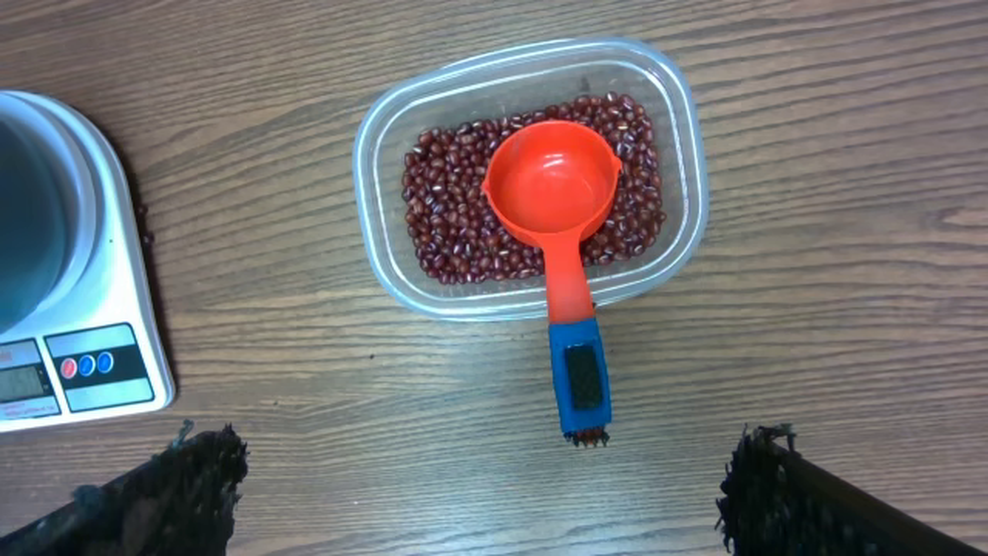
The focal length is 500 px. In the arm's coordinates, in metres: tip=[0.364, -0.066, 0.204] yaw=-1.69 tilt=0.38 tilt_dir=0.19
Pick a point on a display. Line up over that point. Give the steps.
Display: pixel (28, 383)
Going straight down, the gripper lands at: (534, 309)
Error right in the image ~ -0.344 m
Error up in the image ~ -0.056 m
Image right, in the arm's axes = (cos(yaw), sin(yaw)) = (cos(-1.69), sin(-1.69)) = (-0.119, -0.993)
Image up, in the arm's axes = (-sin(yaw), cos(yaw)) = (0.993, -0.119)
Move = error right * image right + error up * image up = -0.344 * (-0.119, -0.993) + (-0.056) * (0.993, -0.119) = (-0.015, 0.348) m
New position = tip + move = (0.364, -0.066) + (-0.015, 0.348) = (0.349, 0.282) m
Distance to move = sqrt((-0.015)**2 + 0.348**2) = 0.348 m
Lined up before the move (within 0.02 m)? 0.348 >= 0.02, so no
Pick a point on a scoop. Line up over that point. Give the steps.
Scoop: pixel (550, 183)
Going straight down, the gripper lands at: (534, 309)
Error right in the image ~ 0.008 m
Error up in the image ~ 0.073 m
Image right, in the arm's axes = (cos(yaw), sin(yaw)) = (cos(-1.69), sin(-1.69)) = (-0.119, -0.993)
Image up, in the arm's axes = (-sin(yaw), cos(yaw)) = (0.993, -0.119)
Move = error right * image right + error up * image up = 0.008 * (-0.119, -0.993) + 0.073 * (0.993, -0.119) = (0.072, -0.017) m
New position = tip + move = (0.364, -0.066) + (0.072, -0.017) = (0.436, -0.083) m
Distance to move = sqrt(0.072**2 + (-0.017)**2) = 0.074 m
Lined up before the move (within 0.02 m)? 0.074 >= 0.02, so no
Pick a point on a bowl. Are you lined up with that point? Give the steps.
Bowl: pixel (527, 77)
Going straight down, the gripper lands at: (534, 309)
Error right in the image ~ -0.002 m
Error up in the image ~ 0.117 m
Image right, in the arm's axes = (cos(yaw), sin(yaw)) = (cos(-1.69), sin(-1.69)) = (-0.119, -0.993)
Image up, in the arm's axes = (-sin(yaw), cos(yaw)) = (0.993, -0.119)
Move = error right * image right + error up * image up = -0.002 * (-0.119, -0.993) + 0.117 * (0.993, -0.119) = (0.116, -0.012) m
New position = tip + move = (0.364, -0.066) + (0.116, -0.012) = (0.480, -0.078) m
Distance to move = sqrt(0.116**2 + (-0.012)**2) = 0.117 m
Lined up (within 0.02 m)? 0.117 >= 0.02, so no
